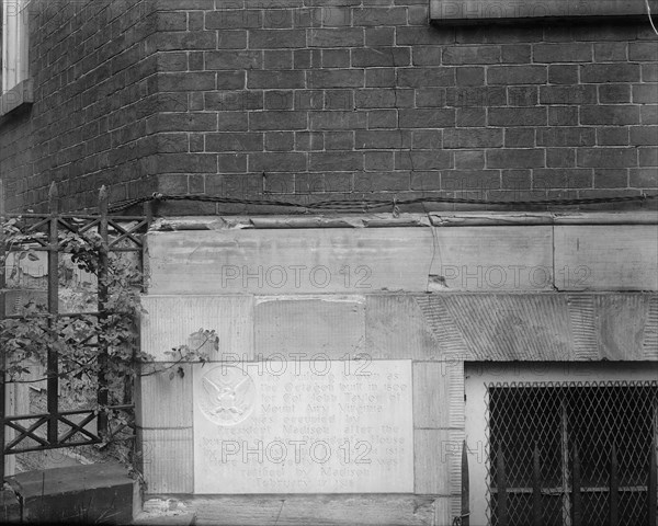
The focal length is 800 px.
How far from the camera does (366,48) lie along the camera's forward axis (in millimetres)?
5141

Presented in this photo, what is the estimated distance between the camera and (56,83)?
21.8 feet

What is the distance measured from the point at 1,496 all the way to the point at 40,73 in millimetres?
3923

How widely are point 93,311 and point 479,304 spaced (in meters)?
2.49

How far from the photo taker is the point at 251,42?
5.18 meters

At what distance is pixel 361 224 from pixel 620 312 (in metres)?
1.69

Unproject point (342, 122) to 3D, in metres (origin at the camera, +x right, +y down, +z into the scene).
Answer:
(0.09, -0.90, 5.14)

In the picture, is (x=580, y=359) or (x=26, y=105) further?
(x=26, y=105)

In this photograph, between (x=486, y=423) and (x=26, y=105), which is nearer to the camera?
(x=486, y=423)

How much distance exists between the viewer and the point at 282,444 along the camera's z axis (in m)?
5.03

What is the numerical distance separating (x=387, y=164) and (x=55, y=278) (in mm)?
2172

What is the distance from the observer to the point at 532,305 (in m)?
4.96

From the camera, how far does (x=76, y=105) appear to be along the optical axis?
6.29 meters

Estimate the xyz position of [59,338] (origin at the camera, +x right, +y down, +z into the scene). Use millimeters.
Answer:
(-1625, 453, 4832)

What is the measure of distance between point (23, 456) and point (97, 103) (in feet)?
10.8

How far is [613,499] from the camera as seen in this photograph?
179 inches

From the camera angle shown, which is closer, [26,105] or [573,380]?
[573,380]

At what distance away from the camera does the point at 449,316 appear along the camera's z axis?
4.98 meters

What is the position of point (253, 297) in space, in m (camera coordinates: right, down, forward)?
(-0.47, 0.22, 5.01)

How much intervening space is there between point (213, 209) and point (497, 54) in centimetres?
207

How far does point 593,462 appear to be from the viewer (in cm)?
521
